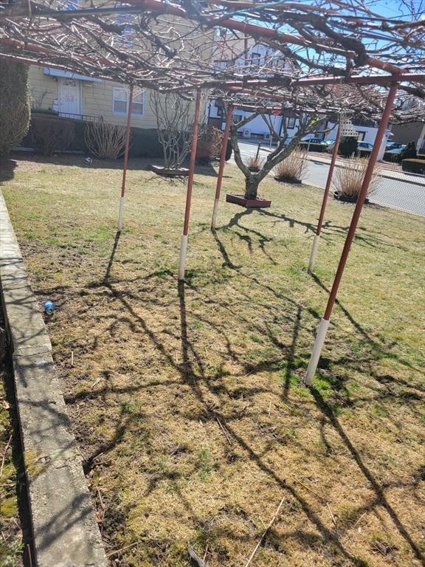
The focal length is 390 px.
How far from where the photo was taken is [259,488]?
86.0 inches

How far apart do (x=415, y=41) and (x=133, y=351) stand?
2.75 metres

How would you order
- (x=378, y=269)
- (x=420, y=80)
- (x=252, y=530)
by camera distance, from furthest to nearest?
(x=378, y=269), (x=420, y=80), (x=252, y=530)

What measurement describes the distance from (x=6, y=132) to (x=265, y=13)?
11.0m

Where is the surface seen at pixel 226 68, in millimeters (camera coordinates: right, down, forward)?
(134, -2001, 3621)

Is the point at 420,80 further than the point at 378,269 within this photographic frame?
No

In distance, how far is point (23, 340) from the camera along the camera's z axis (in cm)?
304

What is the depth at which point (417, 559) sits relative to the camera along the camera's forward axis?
192 centimetres

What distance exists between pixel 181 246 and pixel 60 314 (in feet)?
5.07

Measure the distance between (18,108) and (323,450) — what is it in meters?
11.3

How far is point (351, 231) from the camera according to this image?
266cm

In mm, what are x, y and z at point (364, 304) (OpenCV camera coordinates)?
(1925, 266, 4918)

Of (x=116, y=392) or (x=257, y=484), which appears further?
(x=116, y=392)

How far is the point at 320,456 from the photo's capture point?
97.0 inches

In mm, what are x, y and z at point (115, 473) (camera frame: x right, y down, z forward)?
(-535, 1049, 2148)

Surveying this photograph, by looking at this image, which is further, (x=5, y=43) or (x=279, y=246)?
(x=279, y=246)

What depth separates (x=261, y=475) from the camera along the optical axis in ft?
7.43

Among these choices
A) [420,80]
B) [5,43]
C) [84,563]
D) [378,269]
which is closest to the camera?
[84,563]

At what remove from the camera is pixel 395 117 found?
16.8 feet

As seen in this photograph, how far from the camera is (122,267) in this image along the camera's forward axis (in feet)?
16.3

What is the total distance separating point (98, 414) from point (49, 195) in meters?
6.60

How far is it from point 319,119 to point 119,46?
613 cm

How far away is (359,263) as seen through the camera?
6.59 metres
